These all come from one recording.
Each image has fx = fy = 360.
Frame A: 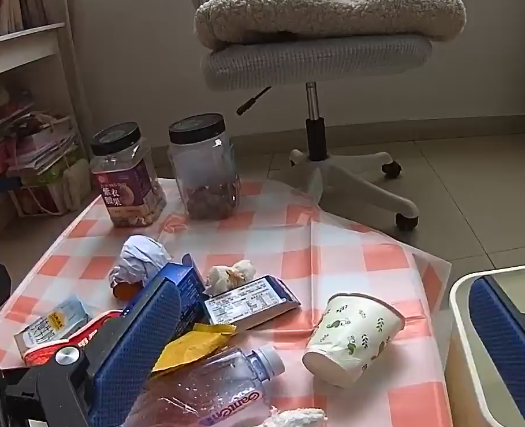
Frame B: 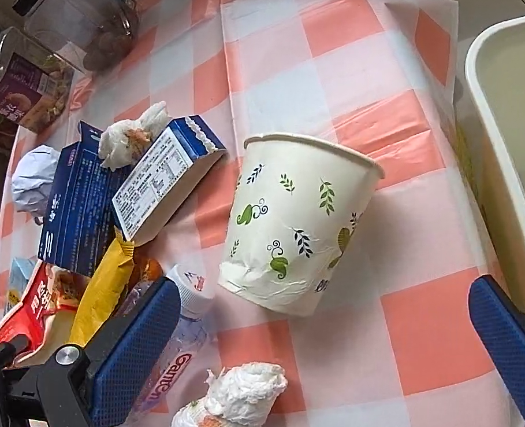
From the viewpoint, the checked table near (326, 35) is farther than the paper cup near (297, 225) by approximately 8.3 centimeters.
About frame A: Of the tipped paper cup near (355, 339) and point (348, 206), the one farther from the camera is point (348, 206).
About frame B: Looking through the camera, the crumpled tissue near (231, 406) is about 17.2 centimeters away.
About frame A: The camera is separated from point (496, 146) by 120.3 centimeters.
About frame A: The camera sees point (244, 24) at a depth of 58.9 centimeters.
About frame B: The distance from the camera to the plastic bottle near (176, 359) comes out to 19.9 centimeters.
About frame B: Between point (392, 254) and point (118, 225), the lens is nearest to point (392, 254).
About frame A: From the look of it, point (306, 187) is 93.8 centimeters from the camera.
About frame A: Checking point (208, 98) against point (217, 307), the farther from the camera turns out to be point (208, 98).
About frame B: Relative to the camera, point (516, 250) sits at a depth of 15.7 centimeters.
